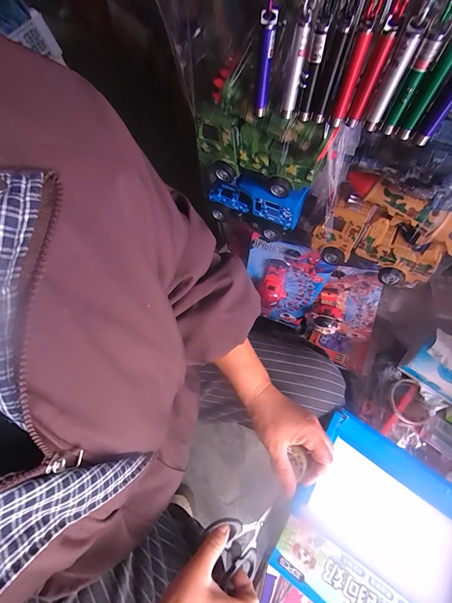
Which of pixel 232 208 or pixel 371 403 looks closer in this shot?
pixel 232 208

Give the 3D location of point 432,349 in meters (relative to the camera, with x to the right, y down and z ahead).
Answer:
(0.368, 0.085, 0.514)

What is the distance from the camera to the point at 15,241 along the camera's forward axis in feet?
0.444

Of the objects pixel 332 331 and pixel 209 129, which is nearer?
pixel 209 129

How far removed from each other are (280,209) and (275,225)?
0.111 feet

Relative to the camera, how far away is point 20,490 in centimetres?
15.5

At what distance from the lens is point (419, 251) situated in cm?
33.8

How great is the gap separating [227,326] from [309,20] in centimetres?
27.4

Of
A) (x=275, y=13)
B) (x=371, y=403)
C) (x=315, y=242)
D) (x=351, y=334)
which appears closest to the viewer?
(x=275, y=13)

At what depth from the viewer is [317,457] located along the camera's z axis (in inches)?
13.12

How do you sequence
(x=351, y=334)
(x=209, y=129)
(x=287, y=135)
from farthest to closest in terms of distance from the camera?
(x=351, y=334), (x=209, y=129), (x=287, y=135)

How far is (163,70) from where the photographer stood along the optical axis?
1216mm

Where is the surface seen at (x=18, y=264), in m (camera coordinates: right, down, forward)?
(-0.097, -0.018, 0.135)

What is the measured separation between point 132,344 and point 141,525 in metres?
0.256

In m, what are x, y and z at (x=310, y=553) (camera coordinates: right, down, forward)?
(0.099, 0.293, 0.336)

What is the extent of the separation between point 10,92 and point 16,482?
0.208 m

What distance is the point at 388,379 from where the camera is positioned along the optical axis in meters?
0.579

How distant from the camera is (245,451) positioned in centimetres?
79.6

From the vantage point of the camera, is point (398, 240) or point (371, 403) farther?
point (371, 403)

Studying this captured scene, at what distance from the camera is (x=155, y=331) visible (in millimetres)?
247

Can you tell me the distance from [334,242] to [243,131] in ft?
0.568

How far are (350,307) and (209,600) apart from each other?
1.520 feet

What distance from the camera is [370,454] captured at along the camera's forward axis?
15.35 inches
